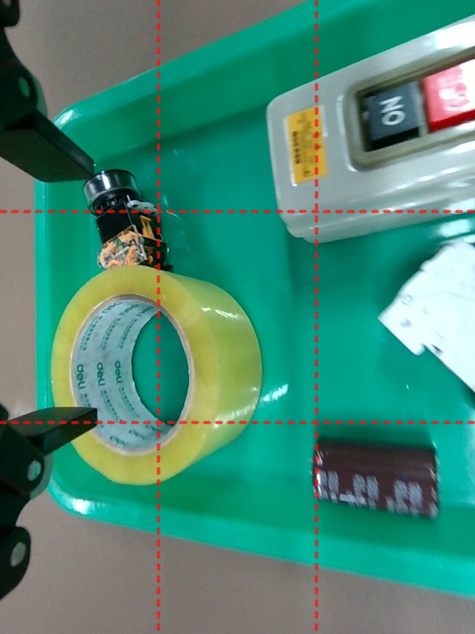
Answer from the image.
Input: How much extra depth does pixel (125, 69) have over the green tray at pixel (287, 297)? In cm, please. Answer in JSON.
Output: {"answer_cm": 6.3}
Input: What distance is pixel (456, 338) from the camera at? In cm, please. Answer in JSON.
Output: {"answer_cm": 14.3}
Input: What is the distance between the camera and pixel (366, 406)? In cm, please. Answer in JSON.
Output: {"answer_cm": 18.8}
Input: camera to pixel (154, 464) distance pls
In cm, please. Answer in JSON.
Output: {"answer_cm": 18.8}
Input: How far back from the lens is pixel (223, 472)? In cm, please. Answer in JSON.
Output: {"answer_cm": 22.2}
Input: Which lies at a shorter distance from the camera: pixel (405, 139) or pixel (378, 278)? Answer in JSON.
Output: {"answer": "pixel (405, 139)"}
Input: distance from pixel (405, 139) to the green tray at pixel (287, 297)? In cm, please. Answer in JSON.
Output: {"answer_cm": 9.5}
